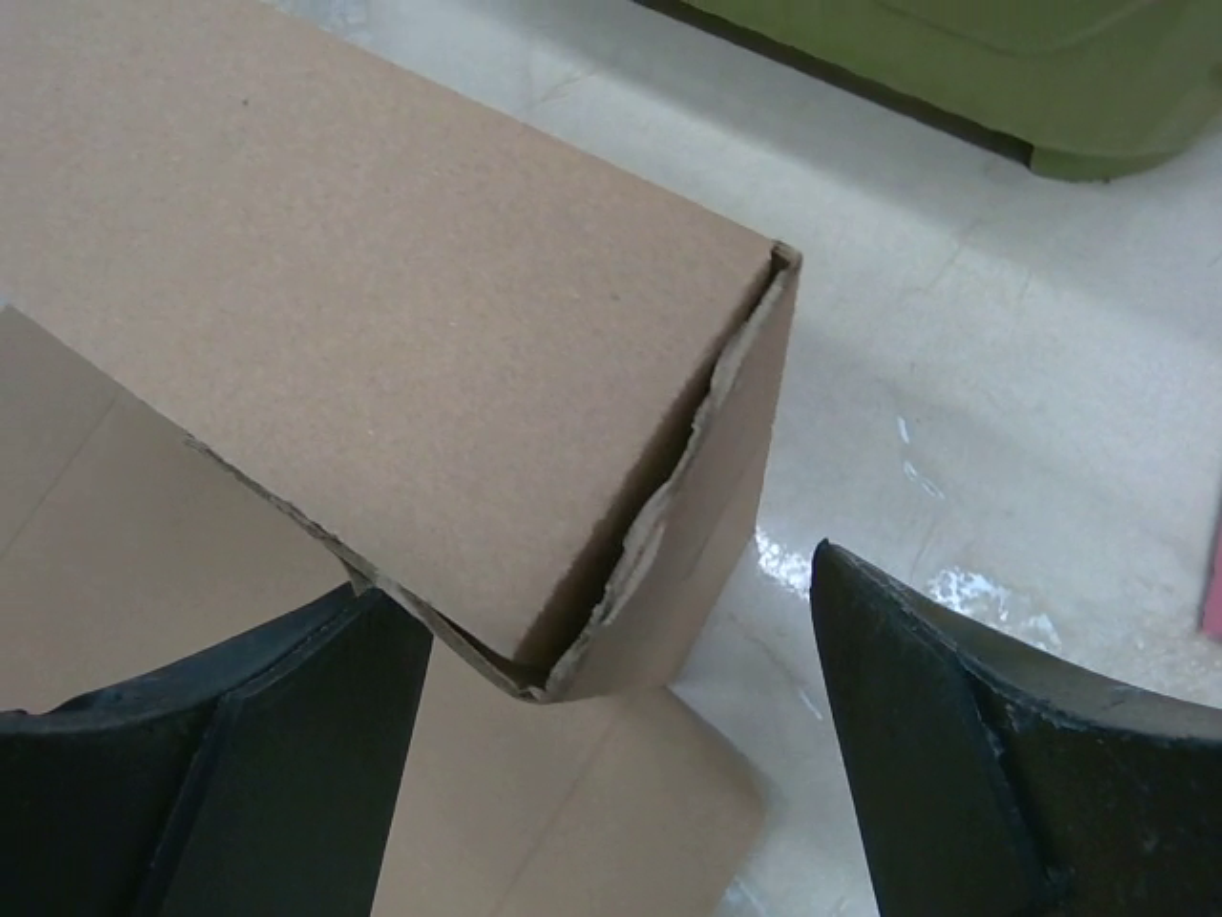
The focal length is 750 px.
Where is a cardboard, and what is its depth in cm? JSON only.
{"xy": [489, 358], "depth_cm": 9.5}
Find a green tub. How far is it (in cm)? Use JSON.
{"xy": [1110, 85], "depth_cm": 21.5}
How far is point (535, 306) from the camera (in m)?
0.096
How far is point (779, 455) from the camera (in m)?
0.267
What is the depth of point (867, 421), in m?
0.264
